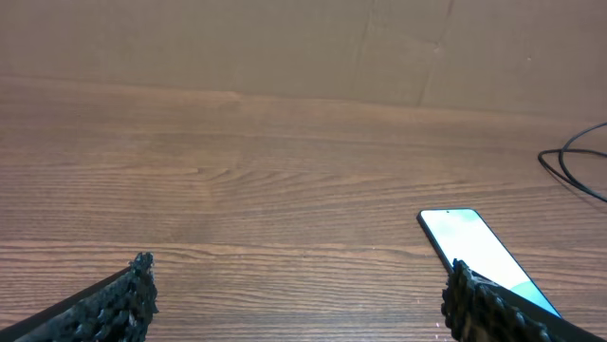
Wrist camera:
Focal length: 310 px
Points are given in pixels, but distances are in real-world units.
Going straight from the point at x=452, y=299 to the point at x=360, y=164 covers 350 millimeters.
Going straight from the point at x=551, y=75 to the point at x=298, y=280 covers 691 millimeters.
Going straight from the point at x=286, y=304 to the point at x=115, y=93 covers 491 millimeters.
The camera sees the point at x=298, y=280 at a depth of 277 millimeters.
